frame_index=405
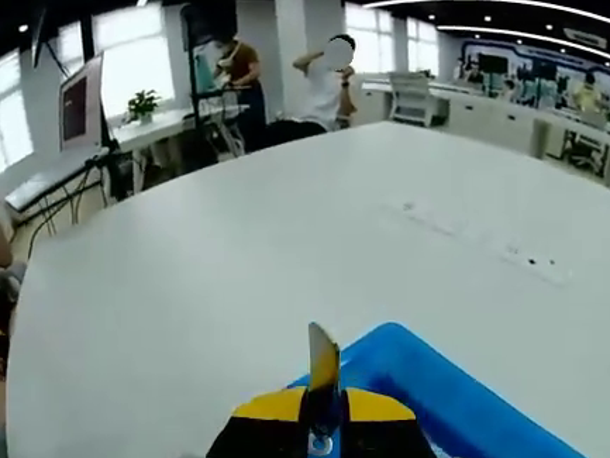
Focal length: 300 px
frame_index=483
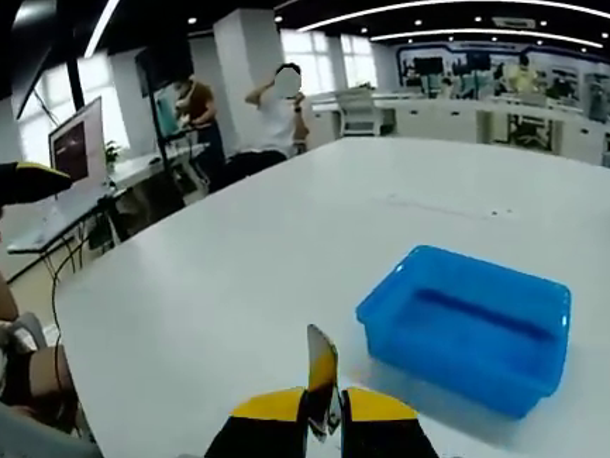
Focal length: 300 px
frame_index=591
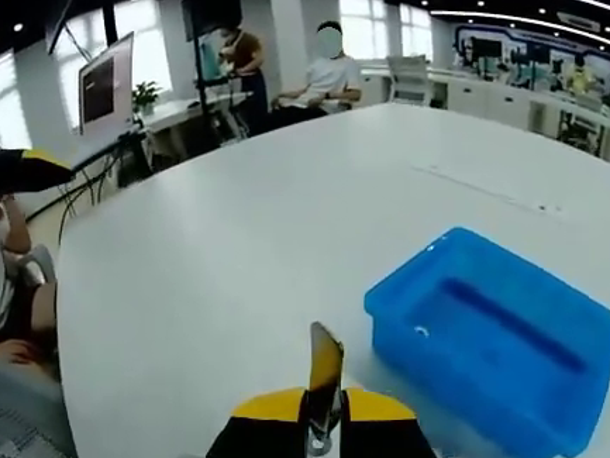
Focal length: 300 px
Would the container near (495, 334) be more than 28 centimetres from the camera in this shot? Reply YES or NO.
NO
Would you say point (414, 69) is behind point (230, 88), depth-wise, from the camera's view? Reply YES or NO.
YES
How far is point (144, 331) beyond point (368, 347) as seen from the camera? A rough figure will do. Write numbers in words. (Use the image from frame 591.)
three centimetres
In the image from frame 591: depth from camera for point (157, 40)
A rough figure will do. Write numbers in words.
three hundred ten centimetres
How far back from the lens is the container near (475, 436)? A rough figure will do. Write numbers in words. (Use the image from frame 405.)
thirteen centimetres
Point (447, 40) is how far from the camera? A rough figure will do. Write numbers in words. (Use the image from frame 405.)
four hundred fifty-two centimetres
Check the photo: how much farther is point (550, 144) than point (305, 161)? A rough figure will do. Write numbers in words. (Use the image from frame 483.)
two hundred nine centimetres
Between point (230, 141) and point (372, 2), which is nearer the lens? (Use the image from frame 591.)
point (230, 141)
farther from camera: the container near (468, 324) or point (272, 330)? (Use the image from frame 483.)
point (272, 330)
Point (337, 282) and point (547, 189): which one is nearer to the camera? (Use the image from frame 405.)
point (337, 282)
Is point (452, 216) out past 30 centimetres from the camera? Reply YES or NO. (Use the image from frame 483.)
YES
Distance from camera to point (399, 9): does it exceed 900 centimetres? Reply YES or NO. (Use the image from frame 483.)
NO
